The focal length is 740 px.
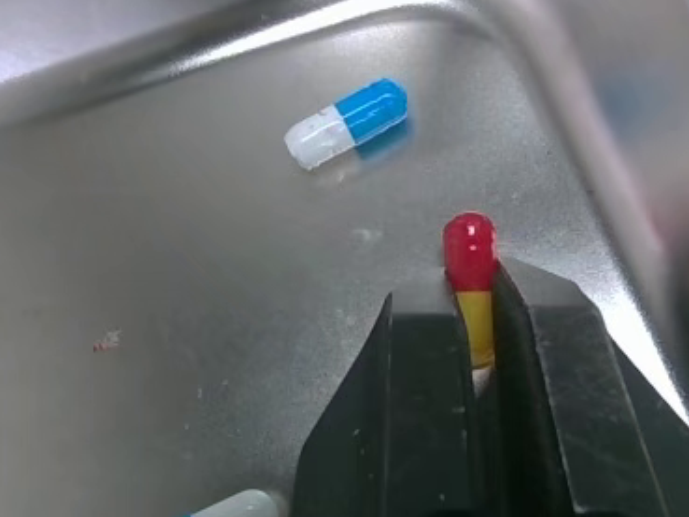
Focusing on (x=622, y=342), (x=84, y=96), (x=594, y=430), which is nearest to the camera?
(x=594, y=430)

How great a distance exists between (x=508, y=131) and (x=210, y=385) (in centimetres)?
5.7

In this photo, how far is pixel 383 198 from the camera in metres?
0.110

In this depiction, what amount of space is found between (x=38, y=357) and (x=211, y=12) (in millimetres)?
61

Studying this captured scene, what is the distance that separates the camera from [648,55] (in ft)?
0.311

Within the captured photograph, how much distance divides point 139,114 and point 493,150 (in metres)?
0.058

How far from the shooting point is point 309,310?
0.347ft

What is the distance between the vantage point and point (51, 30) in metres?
0.123

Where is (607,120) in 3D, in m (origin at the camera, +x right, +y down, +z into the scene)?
(0.038, -0.020, 0.101)

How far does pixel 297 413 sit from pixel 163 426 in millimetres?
19

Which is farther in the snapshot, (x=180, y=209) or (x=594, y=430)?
(x=180, y=209)

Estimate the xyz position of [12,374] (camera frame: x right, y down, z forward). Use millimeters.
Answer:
(-48, 17, 111)

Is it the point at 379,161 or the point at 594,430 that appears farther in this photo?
the point at 379,161

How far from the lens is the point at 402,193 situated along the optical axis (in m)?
0.109

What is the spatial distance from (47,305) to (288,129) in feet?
0.146

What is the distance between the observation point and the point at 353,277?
0.349 feet

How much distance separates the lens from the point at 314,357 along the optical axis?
0.103 meters

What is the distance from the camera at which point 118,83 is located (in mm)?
125

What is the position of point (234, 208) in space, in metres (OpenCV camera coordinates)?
(-0.016, -0.008, 0.114)

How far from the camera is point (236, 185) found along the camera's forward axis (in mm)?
115

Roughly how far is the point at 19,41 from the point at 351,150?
0.191 ft

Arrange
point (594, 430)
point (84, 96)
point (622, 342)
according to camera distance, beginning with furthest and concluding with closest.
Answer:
point (84, 96)
point (622, 342)
point (594, 430)
